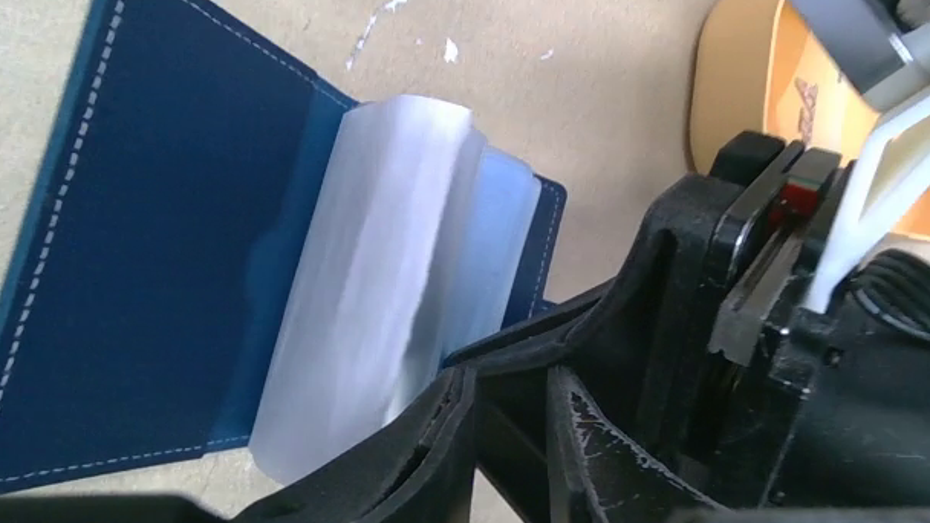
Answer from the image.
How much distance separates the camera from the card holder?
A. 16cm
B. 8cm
A. 16cm
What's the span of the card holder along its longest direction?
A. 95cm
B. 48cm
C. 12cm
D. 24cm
C. 12cm
